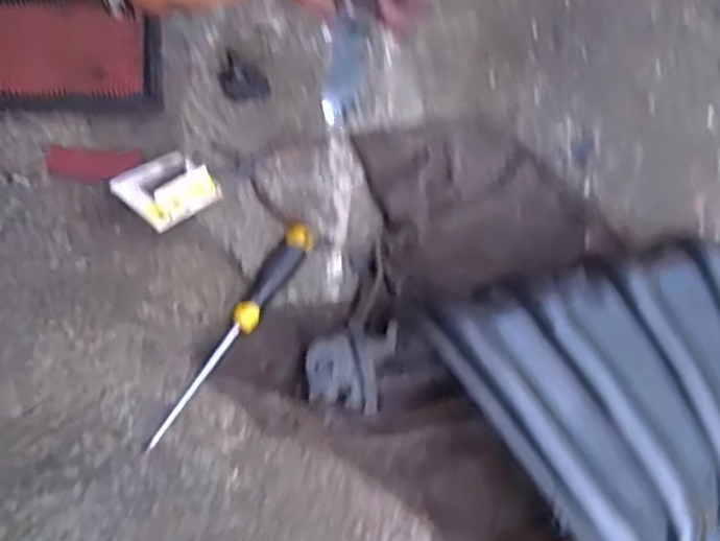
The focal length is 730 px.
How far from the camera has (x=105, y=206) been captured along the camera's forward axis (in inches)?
28.51

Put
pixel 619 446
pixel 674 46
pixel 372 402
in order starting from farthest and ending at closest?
1. pixel 674 46
2. pixel 372 402
3. pixel 619 446

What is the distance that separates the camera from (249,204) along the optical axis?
0.739m

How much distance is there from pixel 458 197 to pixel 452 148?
0.057 metres

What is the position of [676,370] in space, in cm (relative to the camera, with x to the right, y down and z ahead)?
(25.9, 8.1, 60.0)

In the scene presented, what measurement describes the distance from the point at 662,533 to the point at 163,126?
585 millimetres

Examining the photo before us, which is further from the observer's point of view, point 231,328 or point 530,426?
point 231,328

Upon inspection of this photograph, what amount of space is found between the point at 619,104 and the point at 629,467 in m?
0.427

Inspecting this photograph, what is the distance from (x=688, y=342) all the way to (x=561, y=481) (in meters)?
0.154

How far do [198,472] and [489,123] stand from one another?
46.4 centimetres

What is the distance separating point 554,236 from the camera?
0.759 m

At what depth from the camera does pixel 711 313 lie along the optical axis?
1.979 feet

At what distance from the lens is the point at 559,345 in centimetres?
61.5

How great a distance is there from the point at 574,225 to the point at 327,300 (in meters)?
0.271

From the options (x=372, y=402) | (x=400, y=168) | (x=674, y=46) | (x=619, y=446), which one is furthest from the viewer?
(x=674, y=46)

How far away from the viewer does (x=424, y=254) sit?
2.404 feet

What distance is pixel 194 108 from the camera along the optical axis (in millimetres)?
763

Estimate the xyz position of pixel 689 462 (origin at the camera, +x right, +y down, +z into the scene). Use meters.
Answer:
(0.271, 0.158, 0.605)

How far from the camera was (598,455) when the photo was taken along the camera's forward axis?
59.6cm

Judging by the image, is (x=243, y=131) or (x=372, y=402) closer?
(x=372, y=402)

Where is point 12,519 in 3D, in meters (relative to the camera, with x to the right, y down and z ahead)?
(-0.295, 0.211, 0.624)

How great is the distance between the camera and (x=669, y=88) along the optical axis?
2.752ft

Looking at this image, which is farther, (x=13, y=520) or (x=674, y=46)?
(x=674, y=46)
